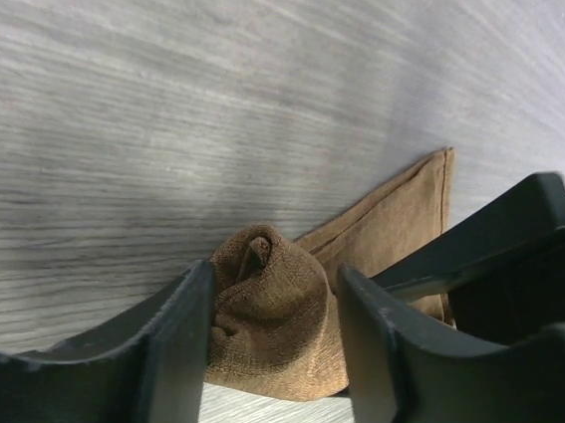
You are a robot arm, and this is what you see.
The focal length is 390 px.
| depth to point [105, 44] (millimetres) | 115 |
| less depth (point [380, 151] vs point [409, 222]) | point [380, 151] |
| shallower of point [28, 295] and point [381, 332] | point [381, 332] |
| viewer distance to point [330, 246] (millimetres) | 203 |
